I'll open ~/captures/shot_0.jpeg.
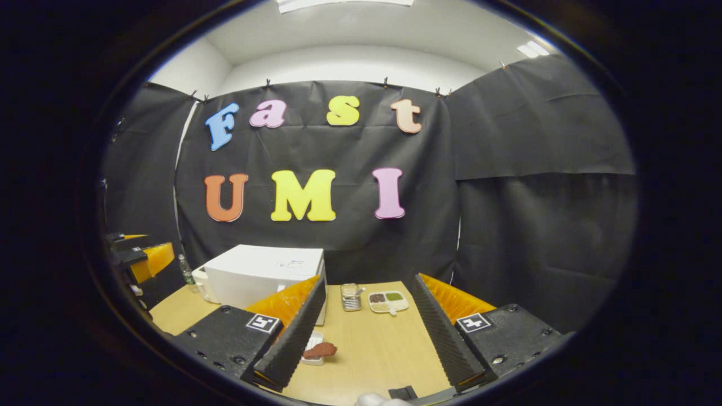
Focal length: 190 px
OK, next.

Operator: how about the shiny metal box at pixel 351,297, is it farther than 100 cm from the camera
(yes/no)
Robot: no
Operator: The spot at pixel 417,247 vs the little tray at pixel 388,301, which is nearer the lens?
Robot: the little tray at pixel 388,301
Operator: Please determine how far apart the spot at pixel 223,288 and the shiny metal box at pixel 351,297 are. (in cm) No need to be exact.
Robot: roughly 50 cm
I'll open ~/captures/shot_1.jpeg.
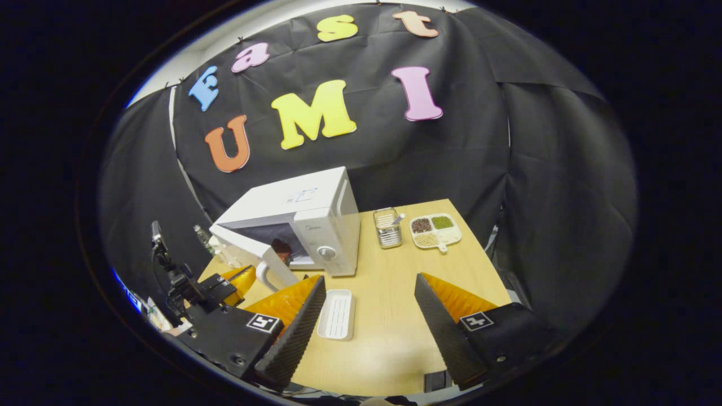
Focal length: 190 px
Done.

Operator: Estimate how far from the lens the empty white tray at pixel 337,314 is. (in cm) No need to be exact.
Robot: roughly 37 cm
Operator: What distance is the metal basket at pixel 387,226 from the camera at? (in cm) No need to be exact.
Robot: roughly 57 cm
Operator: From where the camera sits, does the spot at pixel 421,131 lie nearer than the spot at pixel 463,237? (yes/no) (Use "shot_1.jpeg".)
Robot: no
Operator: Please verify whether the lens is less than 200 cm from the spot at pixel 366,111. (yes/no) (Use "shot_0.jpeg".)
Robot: yes
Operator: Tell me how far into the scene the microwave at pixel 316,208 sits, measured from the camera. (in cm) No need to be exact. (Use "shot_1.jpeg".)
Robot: roughly 39 cm
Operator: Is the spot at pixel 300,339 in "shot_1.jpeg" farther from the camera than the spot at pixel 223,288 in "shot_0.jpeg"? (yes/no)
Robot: no
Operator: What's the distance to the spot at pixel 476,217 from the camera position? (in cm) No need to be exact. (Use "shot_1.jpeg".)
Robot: roughly 88 cm
